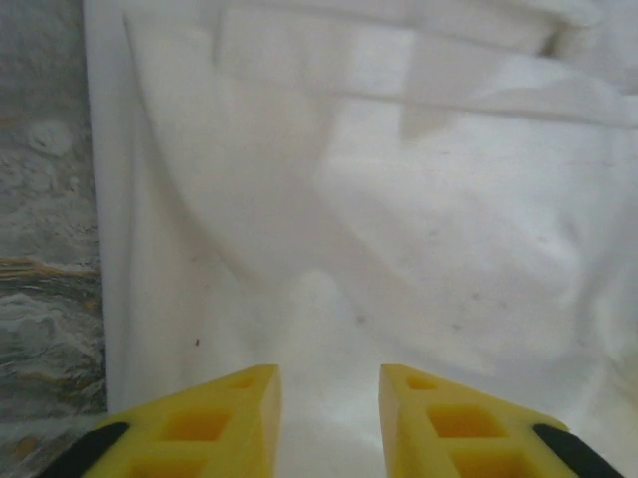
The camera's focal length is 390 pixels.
Does point (239,403) appear deeper in the image than point (560,169)? Reply YES or NO.
NO
How far away does point (12,324) sit from the point where this was shot? No need to be exact. Say it as you would aloud.
ten centimetres
Identify whichever of point (385,446) and point (470,72) lies farther from the camera.
point (470,72)
In this image, is point (152,191) over 20 centimetres away from the camera? Reply YES or NO.
NO
Depth to point (415,278), please. No need to be exact. Say it as you would aloud.
fifteen centimetres
